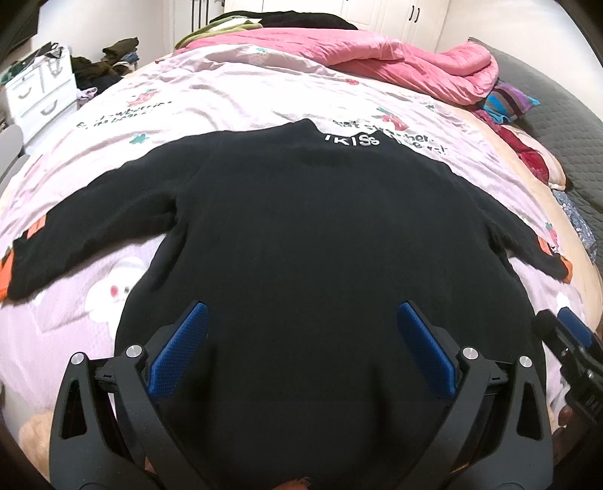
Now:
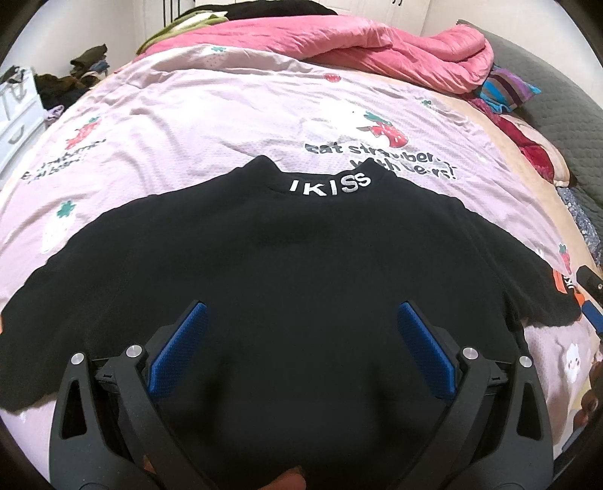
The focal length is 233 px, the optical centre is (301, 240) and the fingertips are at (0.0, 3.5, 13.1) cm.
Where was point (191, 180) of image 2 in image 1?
[252, 128]
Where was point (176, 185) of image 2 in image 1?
[241, 130]
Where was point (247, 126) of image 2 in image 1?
[291, 104]
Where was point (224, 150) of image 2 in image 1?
[275, 116]
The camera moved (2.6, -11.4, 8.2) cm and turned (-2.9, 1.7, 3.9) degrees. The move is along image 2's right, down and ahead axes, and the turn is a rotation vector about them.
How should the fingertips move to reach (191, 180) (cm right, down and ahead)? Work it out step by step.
Match in image 1: (252, 128)
Lens distortion: too large to triangulate
Depth ~ 22.7 cm
Right of the camera ~ -12.0 cm
Down from the camera ~ -6.4 cm
Offset = (right, down, depth) - fingertips = (-12.0, -6.4, 22.7) - (0.0, 3.5, 13.1) = (-12.0, -9.9, 9.6) cm
Between the fingers? no
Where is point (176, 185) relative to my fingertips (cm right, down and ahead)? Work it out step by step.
Match in image 1: (241, 130)
Lens distortion: too large to triangulate
Depth ~ 22.1 cm
Right of the camera ~ -13.5 cm
Down from the camera ~ -5.9 cm
Offset = (right, down, depth) - fingertips = (-13.5, -5.9, 22.1) - (0.0, 3.5, 13.1) = (-13.5, -9.4, 9.0) cm
Between the fingers? no
